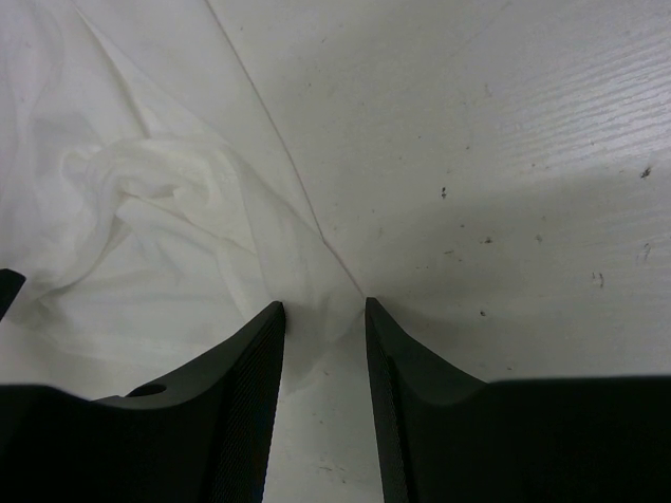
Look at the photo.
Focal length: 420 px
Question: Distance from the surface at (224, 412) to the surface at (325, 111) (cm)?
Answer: Around 11.3 cm

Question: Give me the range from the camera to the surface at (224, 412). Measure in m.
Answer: Around 0.075 m

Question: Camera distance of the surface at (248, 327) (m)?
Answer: Around 0.115 m

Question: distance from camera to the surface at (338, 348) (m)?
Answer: Around 0.163 m

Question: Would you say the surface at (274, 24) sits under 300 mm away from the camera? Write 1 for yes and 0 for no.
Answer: 1

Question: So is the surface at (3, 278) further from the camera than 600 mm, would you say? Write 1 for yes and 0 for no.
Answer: 0

